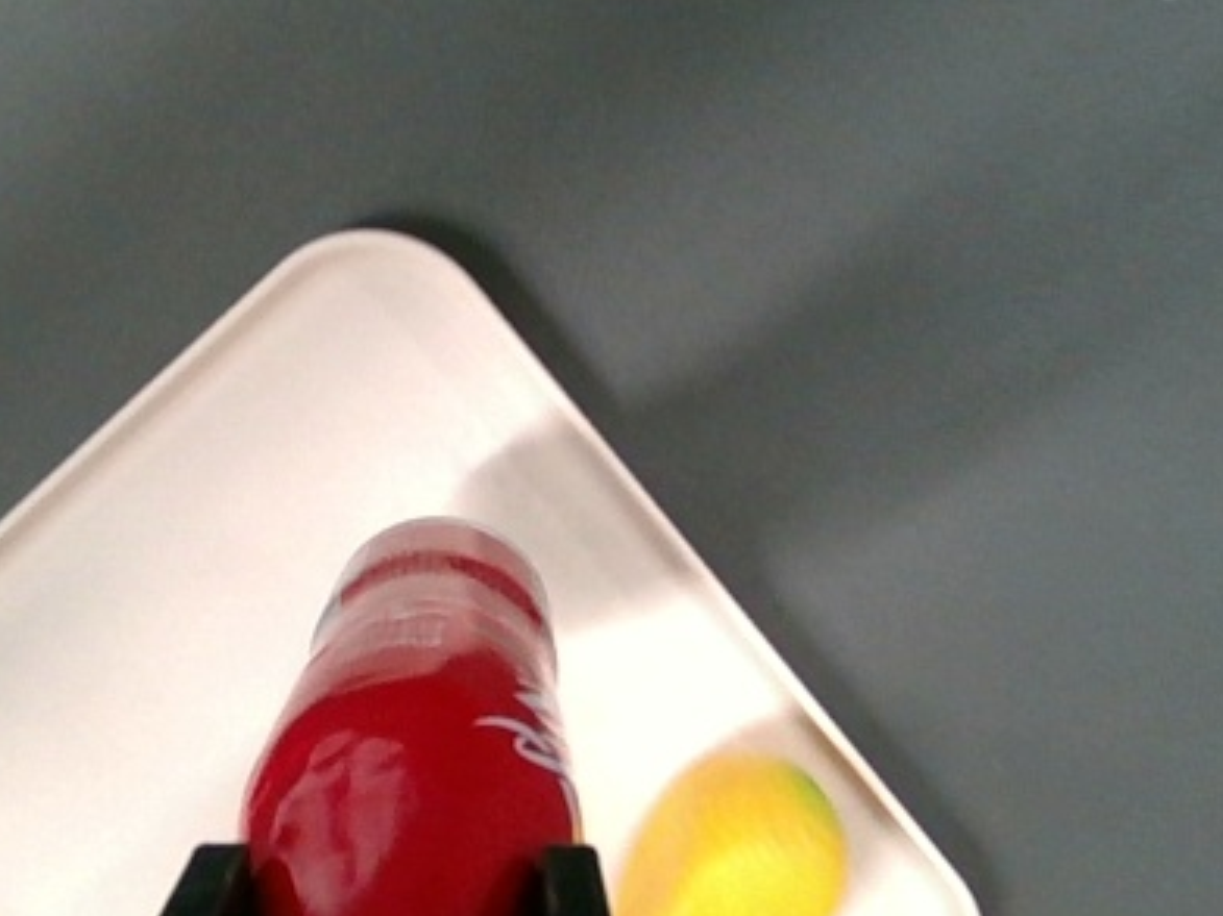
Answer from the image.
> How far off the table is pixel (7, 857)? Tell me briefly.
It's 0.000 m up.
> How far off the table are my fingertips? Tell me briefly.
The tips are 0.161 m up.
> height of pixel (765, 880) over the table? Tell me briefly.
It's 0.042 m up.
